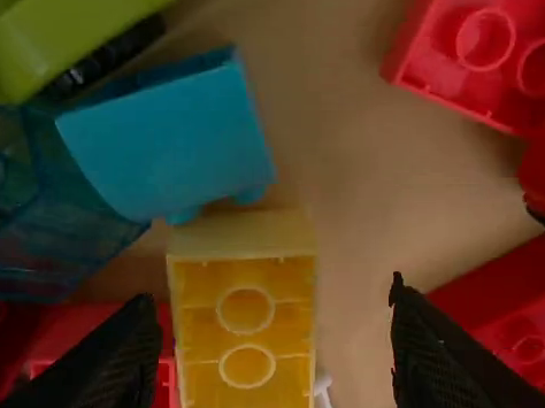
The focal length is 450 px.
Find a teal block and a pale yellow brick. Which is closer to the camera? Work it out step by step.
Teal block: pixel (173, 141), depth ≈ 7.8 cm
Pale yellow brick: pixel (245, 321), depth ≈ 10.0 cm
Compare the depths: 7.8 < 10.0
Answer: teal block
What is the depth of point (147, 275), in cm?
11.9
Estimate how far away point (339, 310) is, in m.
0.128
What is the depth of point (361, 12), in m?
0.102
